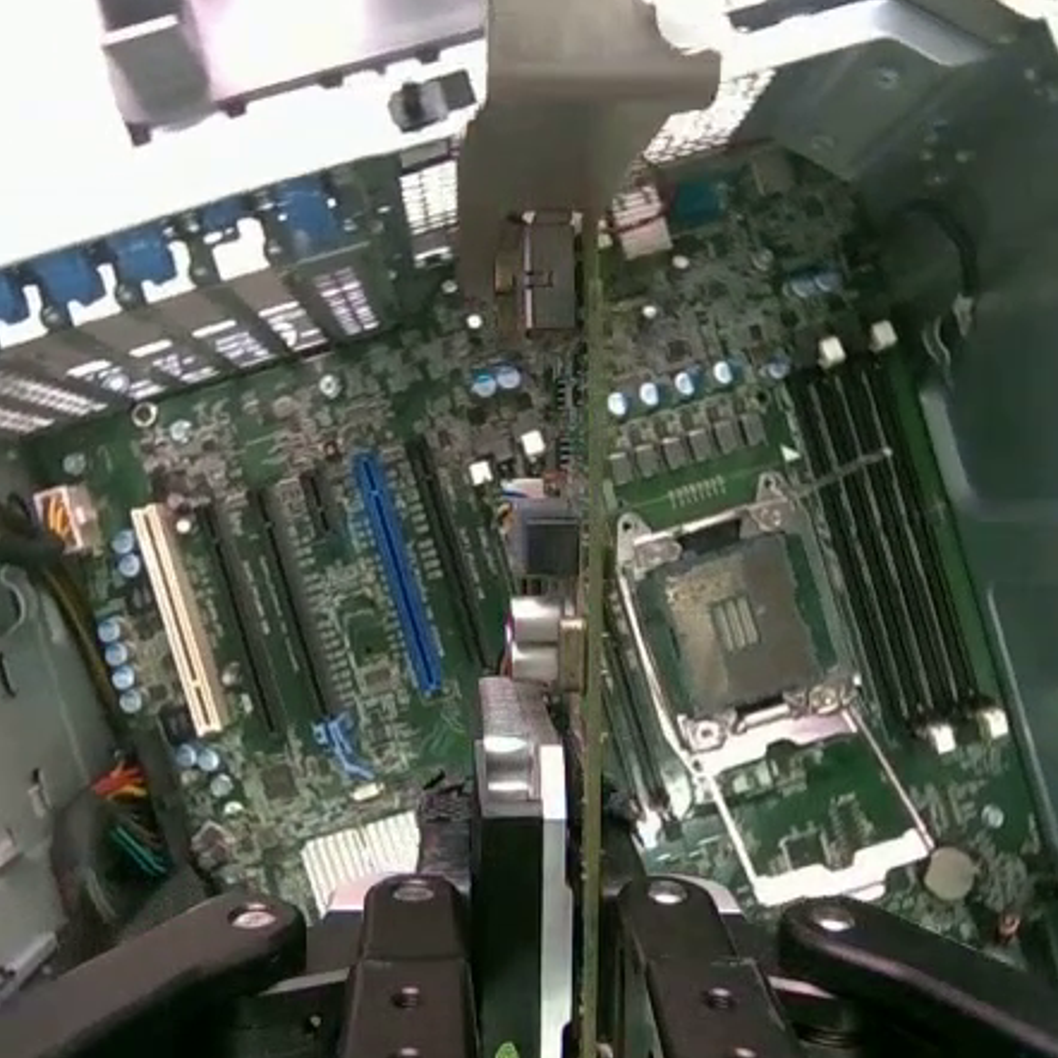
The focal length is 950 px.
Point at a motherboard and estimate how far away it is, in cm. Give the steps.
Position in the image: (312, 520)
Edge pixels: (172, 787), (954, 529)
Size in the image = √((954 - 172)² + (787 - 529)²) = 823 px
True size ≈ 30.8 cm
Depth = focal length · true size / size in the image = 950 · 30.8 / 823 = 35.6 cm
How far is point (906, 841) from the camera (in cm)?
30.9
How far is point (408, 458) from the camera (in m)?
0.345
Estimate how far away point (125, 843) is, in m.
0.313
